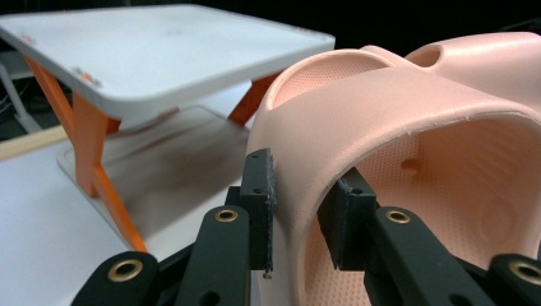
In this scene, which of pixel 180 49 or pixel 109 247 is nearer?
pixel 180 49

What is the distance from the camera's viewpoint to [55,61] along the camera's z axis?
0.184 metres

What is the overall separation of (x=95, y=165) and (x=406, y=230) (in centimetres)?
24.1

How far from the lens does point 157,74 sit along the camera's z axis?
0.178m

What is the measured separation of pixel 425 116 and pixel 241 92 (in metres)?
0.541

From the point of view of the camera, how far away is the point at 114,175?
33.6 centimetres

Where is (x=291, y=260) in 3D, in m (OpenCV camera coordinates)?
(0.006, 0.031, 0.080)

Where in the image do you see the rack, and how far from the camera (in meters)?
[160, 58], 0.206 meters

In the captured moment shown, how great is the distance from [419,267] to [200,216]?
270 mm

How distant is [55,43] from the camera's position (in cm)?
21.7

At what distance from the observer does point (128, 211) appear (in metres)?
0.293

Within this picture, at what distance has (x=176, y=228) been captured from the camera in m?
0.280

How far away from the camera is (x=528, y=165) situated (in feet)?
0.324

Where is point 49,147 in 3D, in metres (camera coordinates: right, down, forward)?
(-0.311, -0.008, 0.385)

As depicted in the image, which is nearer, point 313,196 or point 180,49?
point 313,196

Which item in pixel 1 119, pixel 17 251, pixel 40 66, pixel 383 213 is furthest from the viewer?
pixel 1 119

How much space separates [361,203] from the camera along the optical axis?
0.071 metres

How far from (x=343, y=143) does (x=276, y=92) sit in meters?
0.085
